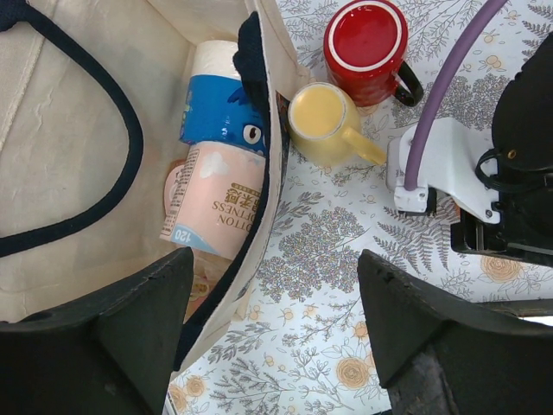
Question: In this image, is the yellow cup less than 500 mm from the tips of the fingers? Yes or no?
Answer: yes

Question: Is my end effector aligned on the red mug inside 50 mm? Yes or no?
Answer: no

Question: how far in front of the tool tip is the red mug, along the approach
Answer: 262 mm

